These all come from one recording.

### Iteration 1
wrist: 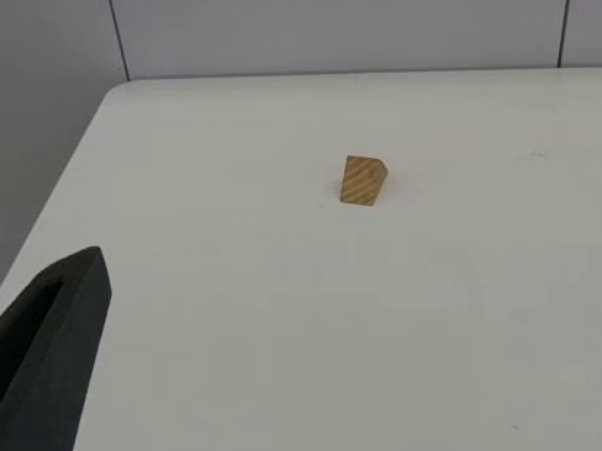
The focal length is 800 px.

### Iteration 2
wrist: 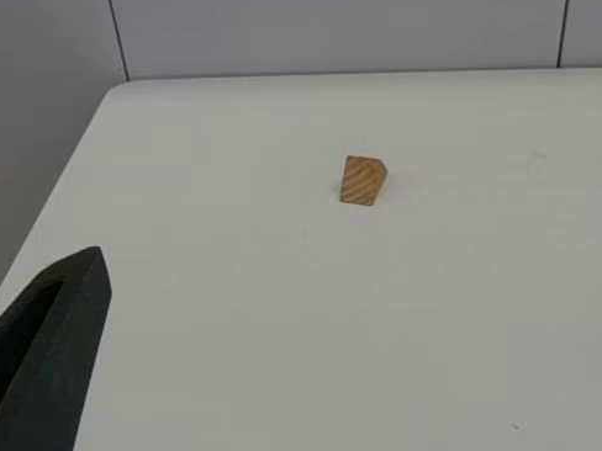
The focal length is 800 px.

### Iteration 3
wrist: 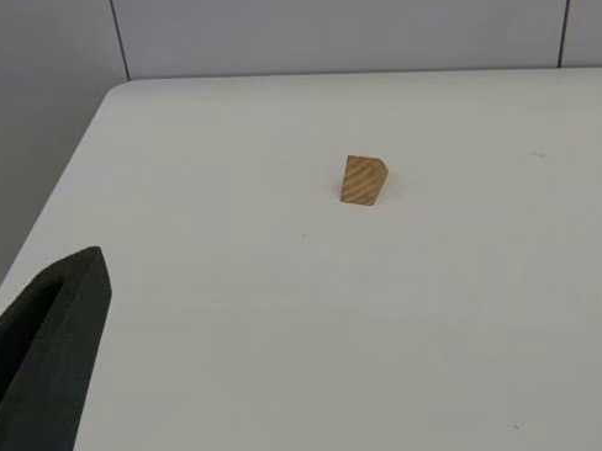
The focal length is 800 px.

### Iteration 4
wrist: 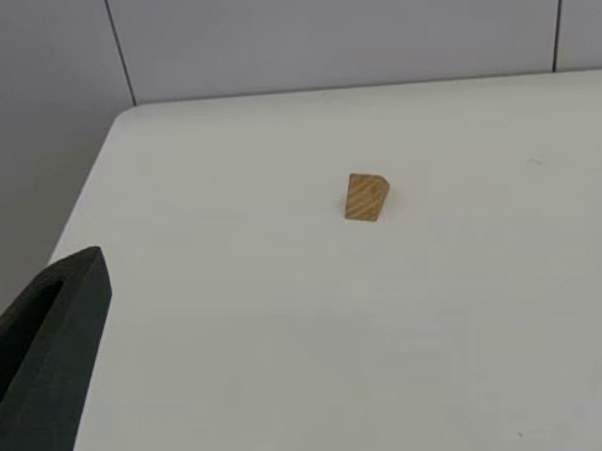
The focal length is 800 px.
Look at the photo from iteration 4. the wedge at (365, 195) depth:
592 mm
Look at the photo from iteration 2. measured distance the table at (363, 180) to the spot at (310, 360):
173 mm
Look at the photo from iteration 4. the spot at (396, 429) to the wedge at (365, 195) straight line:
212 mm
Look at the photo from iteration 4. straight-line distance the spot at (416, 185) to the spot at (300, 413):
240 mm
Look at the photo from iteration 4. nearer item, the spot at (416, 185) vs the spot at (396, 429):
the spot at (396, 429)
